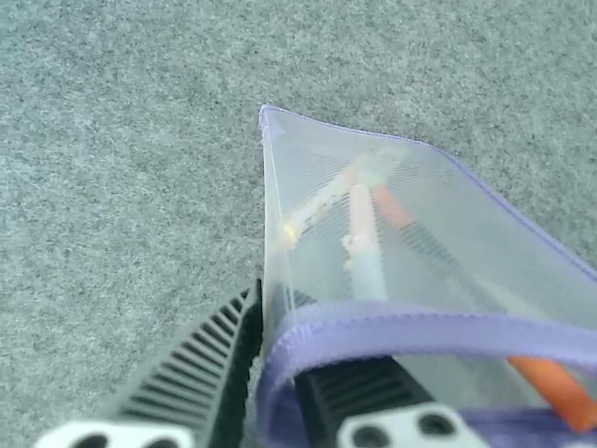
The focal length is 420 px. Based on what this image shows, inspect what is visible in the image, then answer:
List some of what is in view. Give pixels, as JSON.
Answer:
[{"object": "mesh pouch", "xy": [420, 233]}]

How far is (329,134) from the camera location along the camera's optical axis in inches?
10.83

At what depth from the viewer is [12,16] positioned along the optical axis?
0.860ft

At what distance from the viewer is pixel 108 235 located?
9.96 inches

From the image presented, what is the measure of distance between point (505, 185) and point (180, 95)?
23.1 centimetres

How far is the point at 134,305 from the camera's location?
25.0cm

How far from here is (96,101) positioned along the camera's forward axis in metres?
0.263

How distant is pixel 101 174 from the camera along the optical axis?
0.844 ft

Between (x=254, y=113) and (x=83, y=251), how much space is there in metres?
0.135

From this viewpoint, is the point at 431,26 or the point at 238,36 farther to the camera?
the point at 431,26

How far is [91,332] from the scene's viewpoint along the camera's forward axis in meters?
0.244

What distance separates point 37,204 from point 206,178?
0.323 feet

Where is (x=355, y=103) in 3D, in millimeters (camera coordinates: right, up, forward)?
(41, 84, 290)

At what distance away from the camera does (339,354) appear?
92 millimetres

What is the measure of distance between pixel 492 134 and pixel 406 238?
0.367 ft

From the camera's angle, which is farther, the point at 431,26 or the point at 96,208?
the point at 431,26

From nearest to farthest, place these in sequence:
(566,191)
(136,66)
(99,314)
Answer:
(99,314) → (136,66) → (566,191)

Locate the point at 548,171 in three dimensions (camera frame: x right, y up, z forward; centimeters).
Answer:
(18.4, 3.9, 30.8)
